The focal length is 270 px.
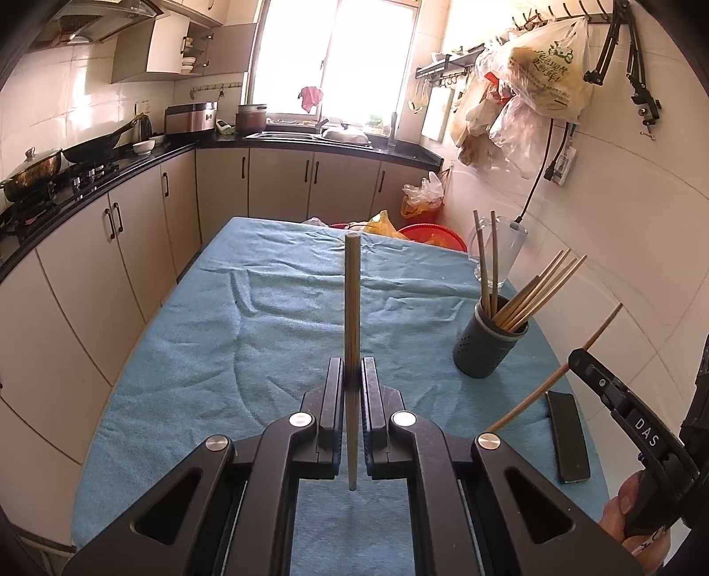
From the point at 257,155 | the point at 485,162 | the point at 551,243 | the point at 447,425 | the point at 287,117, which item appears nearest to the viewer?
the point at 447,425

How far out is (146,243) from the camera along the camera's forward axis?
991 mm

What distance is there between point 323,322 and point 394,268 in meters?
0.221

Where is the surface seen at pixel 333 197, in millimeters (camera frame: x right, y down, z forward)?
(-105, -559, 1487)

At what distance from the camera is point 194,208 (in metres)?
1.439

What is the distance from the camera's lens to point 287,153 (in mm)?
1313

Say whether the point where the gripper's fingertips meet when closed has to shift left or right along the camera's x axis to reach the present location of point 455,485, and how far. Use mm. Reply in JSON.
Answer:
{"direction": "right", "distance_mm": 25}

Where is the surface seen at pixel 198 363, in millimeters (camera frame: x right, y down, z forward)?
(-191, 85, 293)

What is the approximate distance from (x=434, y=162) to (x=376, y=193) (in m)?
0.398

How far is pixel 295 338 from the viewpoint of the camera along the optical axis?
36.2 cm

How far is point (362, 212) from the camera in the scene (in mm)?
1548

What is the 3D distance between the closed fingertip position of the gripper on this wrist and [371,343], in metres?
0.254

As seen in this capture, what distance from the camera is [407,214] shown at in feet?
4.349

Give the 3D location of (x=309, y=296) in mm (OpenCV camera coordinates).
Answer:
(-69, 1, 435)

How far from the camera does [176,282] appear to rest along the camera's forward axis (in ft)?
4.509

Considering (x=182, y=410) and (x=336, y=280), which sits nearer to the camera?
(x=182, y=410)

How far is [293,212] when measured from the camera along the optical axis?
1.534 meters

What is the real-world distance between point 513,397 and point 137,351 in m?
0.538

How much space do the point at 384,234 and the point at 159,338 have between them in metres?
0.776

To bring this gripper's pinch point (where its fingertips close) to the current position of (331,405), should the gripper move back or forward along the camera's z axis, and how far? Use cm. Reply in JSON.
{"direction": "back", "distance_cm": 4.4}

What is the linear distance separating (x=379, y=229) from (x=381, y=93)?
1407 millimetres

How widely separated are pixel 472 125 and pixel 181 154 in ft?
4.614

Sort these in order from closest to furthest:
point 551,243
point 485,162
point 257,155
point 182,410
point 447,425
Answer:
point 182,410, point 447,425, point 551,243, point 485,162, point 257,155

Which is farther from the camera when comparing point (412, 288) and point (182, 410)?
point (412, 288)

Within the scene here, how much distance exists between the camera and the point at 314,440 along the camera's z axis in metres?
0.073

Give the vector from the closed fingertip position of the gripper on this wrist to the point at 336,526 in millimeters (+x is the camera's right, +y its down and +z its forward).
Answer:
(-14, 179, 53)

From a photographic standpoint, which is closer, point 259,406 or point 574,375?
point 259,406
